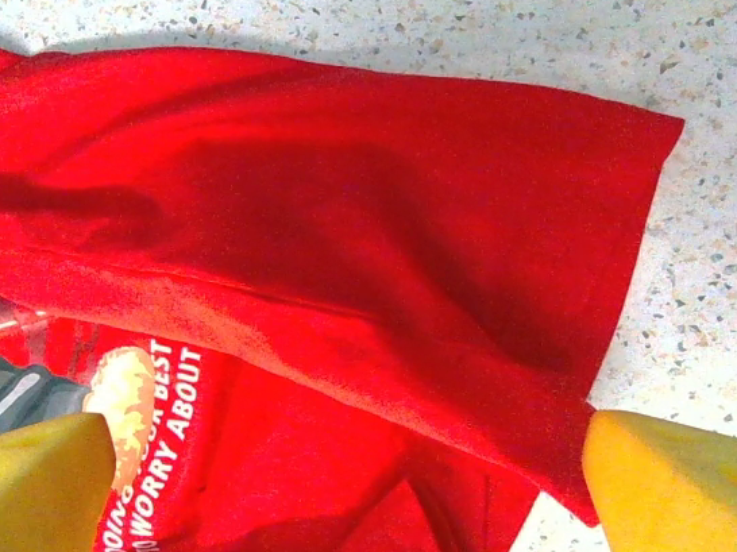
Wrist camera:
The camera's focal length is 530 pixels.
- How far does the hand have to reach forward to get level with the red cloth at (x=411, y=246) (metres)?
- 0.076m from the fingertips.
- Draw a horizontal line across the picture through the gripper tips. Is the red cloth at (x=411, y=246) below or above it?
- The red cloth at (x=411, y=246) appears above the gripper tips in the picture.
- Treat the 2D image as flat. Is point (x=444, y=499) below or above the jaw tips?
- Point (x=444, y=499) appears below the jaw tips in the 2D image.
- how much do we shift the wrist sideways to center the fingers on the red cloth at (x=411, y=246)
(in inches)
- 0.8in to the right or so.
